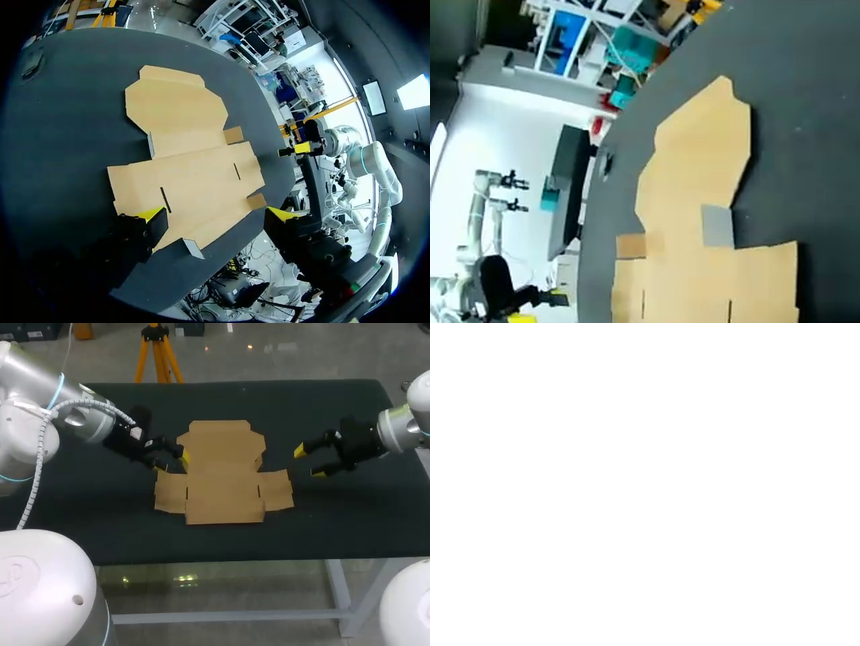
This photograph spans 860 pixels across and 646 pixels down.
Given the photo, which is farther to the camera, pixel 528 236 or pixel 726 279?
pixel 528 236

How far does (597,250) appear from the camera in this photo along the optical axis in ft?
2.213

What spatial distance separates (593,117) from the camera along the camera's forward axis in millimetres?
3841

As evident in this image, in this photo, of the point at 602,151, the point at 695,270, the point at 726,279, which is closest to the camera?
the point at 726,279

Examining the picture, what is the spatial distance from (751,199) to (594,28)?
3.226 meters

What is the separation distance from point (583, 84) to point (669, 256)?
366.3 cm

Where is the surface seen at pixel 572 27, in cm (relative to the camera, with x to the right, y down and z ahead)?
(-87.5, -154.4, 277.5)

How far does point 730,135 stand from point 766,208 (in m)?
0.099

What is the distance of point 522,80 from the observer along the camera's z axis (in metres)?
3.380

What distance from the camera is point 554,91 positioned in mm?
3533

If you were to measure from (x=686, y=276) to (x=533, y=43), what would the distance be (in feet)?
12.897

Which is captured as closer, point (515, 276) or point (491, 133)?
point (515, 276)

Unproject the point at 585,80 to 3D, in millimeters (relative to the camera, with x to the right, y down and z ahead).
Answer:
(-819, -1097, 3522)

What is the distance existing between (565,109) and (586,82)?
0.468 meters

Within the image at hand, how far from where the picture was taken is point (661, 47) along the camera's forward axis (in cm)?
284.4

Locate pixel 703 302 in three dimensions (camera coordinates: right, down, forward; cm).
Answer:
(5.6, 14.1, 24.6)

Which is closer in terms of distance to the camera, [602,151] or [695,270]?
[695,270]

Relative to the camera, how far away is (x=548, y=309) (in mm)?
2747

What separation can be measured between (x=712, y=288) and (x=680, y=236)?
88 millimetres

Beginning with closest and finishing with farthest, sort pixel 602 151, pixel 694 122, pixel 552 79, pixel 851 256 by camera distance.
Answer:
1. pixel 851 256
2. pixel 694 122
3. pixel 602 151
4. pixel 552 79

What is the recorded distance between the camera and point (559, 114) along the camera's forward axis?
371.2 centimetres

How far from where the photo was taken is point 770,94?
252 mm

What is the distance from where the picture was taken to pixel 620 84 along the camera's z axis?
117.92 inches
